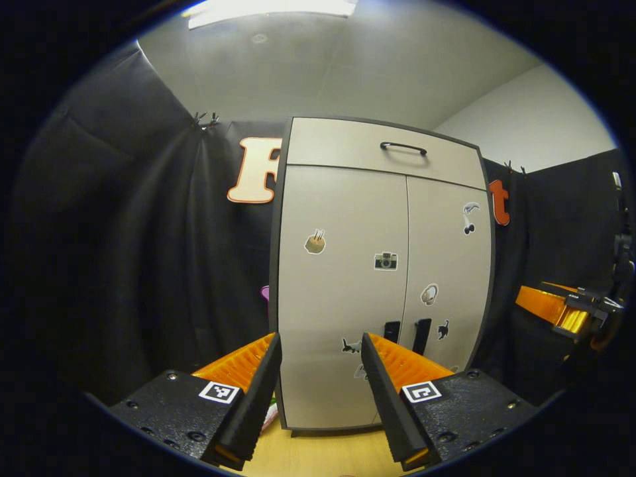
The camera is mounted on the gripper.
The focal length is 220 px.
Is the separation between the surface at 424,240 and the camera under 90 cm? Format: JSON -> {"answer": true}
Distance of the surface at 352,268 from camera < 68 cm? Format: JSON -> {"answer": true}
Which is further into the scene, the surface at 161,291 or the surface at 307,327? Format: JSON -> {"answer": "surface at 161,291"}
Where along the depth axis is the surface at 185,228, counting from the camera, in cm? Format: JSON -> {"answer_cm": 67.6}
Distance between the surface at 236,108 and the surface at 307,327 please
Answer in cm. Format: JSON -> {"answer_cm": 111.5}
